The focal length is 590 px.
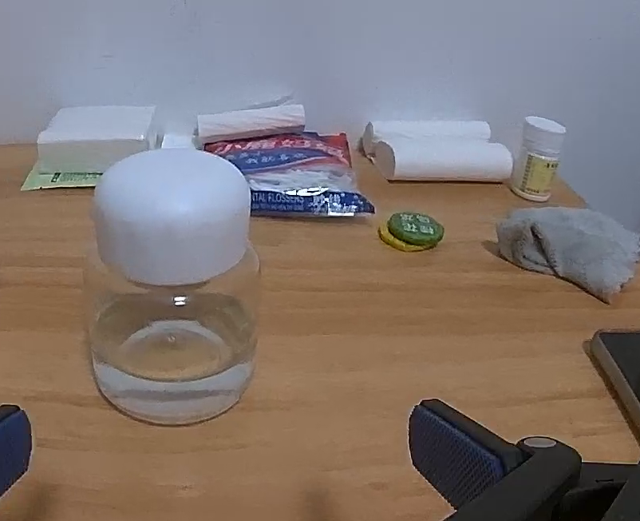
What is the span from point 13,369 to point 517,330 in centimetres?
29.0

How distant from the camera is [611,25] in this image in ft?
1.79

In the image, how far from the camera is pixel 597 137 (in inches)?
24.07

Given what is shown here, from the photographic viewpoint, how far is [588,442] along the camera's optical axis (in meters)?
0.28

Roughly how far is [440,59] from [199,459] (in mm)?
441

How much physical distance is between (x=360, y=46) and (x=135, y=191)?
0.37 m

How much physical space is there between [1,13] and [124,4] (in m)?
0.12

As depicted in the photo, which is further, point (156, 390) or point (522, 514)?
point (156, 390)

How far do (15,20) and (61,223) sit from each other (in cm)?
21.8

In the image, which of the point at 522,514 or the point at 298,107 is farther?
the point at 298,107

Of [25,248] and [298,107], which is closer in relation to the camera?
[25,248]

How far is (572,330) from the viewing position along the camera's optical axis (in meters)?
0.36

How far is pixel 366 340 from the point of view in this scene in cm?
32.9

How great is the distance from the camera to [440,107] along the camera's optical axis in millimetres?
570

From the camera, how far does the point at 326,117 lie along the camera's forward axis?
0.56m

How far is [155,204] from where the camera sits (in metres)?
0.21

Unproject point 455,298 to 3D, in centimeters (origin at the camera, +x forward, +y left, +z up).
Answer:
(37.6, -8.7, -2.4)

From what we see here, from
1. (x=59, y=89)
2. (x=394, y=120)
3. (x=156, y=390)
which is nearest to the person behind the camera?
(x=156, y=390)

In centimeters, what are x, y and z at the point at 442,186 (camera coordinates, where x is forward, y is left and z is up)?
(52.5, -11.0, 6.5)

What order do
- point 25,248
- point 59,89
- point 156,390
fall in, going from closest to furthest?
point 156,390
point 25,248
point 59,89

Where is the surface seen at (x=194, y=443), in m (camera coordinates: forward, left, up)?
(0.251, 0.054, -0.081)

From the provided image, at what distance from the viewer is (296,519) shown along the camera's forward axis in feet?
0.74

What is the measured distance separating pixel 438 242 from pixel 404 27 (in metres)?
0.22
